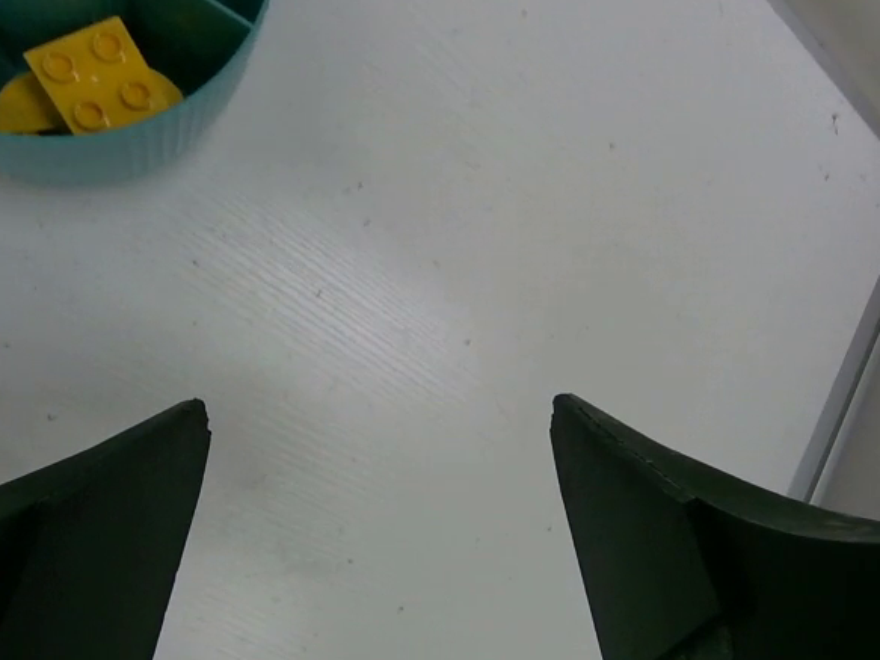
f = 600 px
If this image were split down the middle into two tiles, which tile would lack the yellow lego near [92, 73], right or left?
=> right
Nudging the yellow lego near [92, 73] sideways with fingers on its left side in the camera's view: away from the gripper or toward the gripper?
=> toward the gripper
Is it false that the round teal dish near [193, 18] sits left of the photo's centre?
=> no
